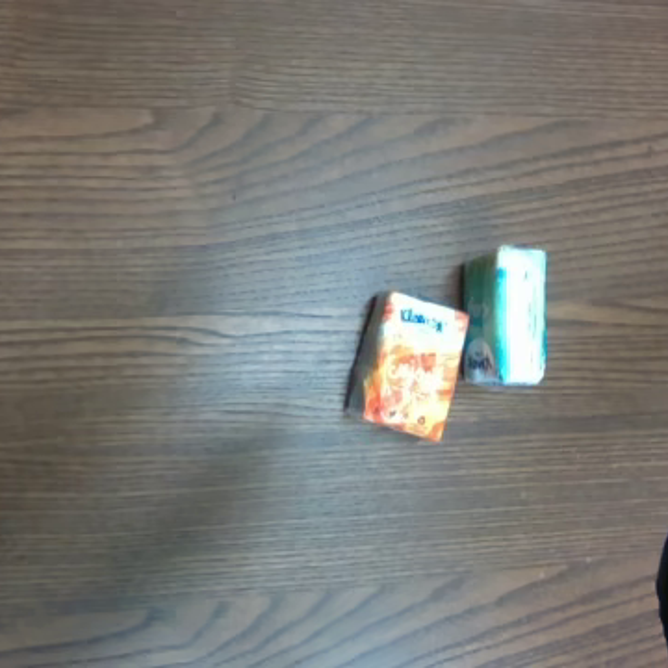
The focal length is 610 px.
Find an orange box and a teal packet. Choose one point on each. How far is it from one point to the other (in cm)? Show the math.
Orange box: at (412, 346), depth ≈ 33.6 cm
Teal packet: at (507, 275), depth ≈ 32.4 cm
Gap across the image ≈ 6.2 cm
Depth gap = 33.6 - 32.4 = 1.2 cm
Total distance = √(gap across the image² + depth gap²) = √(6.2² + 1.2²) = 6.3 cm
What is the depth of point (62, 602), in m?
0.326
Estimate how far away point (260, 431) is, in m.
0.348
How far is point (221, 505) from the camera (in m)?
0.342
